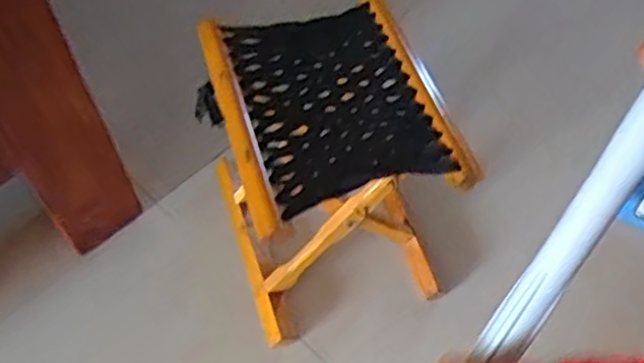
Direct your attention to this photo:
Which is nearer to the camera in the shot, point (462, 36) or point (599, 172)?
point (599, 172)

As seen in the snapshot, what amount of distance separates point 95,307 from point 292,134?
46.9cm

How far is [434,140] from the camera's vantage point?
0.773m

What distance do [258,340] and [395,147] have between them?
39.8 cm

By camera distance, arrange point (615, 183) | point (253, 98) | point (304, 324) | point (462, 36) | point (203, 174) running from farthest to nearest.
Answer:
point (462, 36) → point (203, 174) → point (304, 324) → point (253, 98) → point (615, 183)

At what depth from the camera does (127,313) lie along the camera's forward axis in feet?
3.386

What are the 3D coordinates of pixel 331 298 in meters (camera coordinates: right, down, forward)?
(0.014, 0.171, 0.998)

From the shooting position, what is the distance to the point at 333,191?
746 mm

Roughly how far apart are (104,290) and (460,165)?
1.967 ft

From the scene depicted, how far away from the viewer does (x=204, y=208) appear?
3.635 feet

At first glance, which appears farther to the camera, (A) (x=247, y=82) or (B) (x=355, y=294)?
(B) (x=355, y=294)

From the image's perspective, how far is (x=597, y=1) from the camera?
1.371 m

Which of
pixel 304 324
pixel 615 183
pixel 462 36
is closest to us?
pixel 615 183

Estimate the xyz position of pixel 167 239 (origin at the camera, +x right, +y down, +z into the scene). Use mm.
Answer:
(-246, 92, 1087)

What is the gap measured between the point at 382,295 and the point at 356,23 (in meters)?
0.387

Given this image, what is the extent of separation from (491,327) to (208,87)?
0.481m

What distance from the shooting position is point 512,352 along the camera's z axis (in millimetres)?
512

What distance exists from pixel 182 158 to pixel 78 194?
18.2cm

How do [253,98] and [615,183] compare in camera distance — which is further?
[253,98]

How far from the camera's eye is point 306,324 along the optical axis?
98.2 cm

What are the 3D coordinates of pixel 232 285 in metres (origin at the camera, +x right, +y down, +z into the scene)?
(-0.140, 0.161, 1.063)

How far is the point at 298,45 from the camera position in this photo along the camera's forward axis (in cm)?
87.4

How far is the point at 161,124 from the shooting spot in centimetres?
109.0
